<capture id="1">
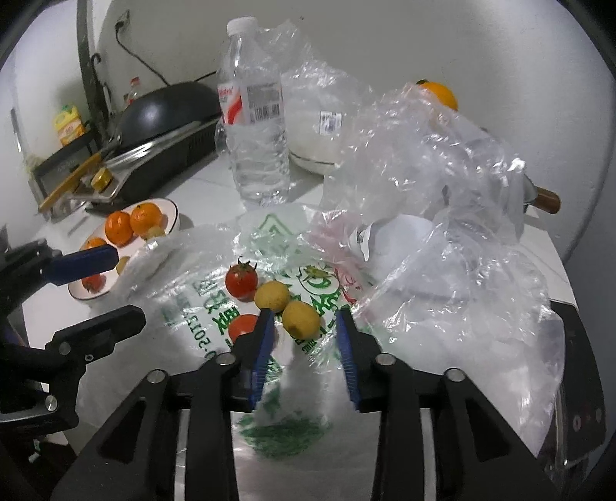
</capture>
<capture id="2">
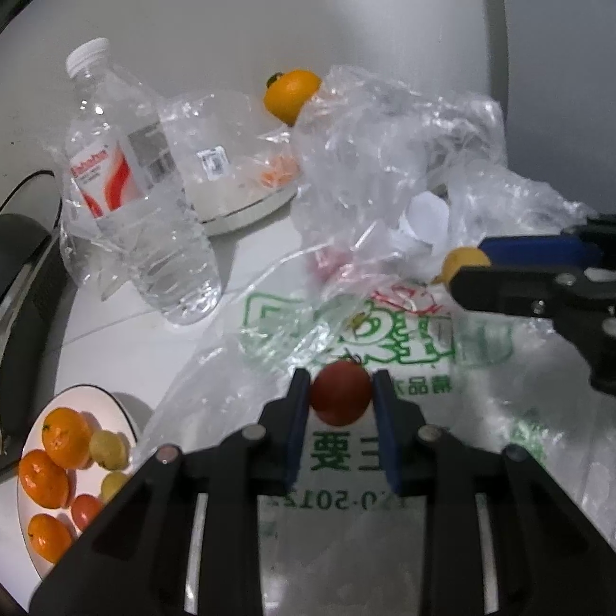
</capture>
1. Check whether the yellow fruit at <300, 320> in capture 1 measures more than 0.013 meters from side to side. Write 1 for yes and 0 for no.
1
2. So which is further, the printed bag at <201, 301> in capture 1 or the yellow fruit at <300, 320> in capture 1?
Farther: the printed bag
